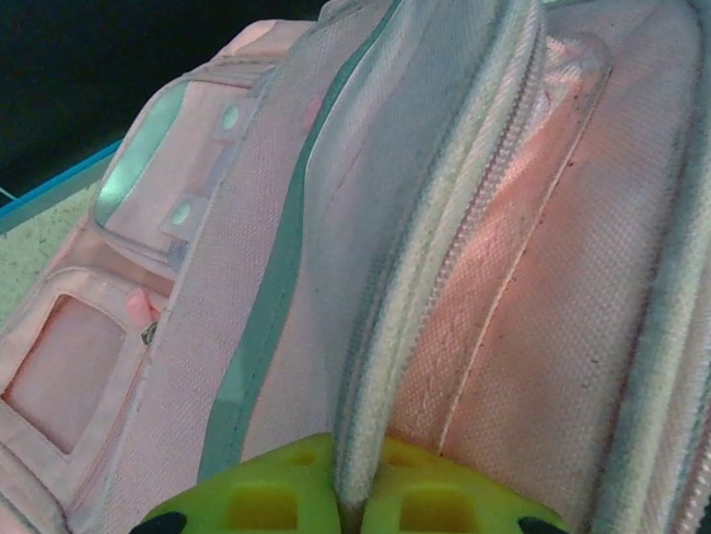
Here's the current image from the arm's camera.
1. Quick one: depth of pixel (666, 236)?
Approximately 7.3 cm.
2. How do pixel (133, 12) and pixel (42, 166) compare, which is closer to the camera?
Pixel (133, 12).
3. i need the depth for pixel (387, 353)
Approximately 6.9 cm.
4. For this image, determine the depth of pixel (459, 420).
Approximately 8.1 cm.
